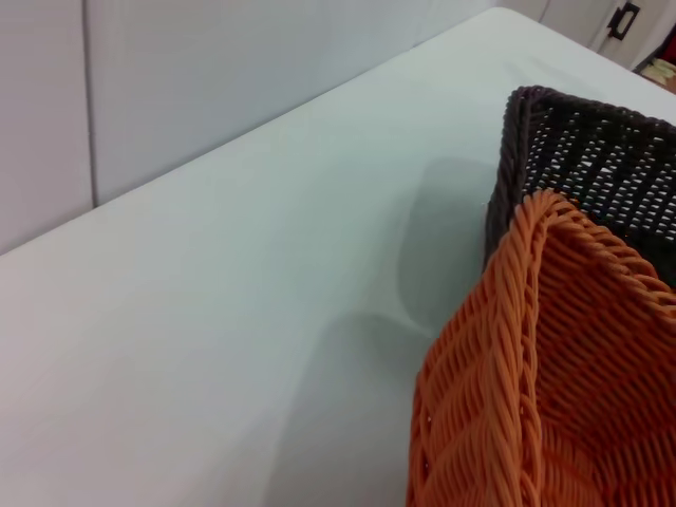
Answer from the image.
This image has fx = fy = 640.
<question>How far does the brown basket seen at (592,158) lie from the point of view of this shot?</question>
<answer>55.4 centimetres.</answer>
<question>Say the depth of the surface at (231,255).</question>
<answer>45.1 centimetres.</answer>
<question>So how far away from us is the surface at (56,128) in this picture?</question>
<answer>37.7 centimetres.</answer>
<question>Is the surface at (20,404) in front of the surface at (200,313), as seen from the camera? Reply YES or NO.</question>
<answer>YES.</answer>
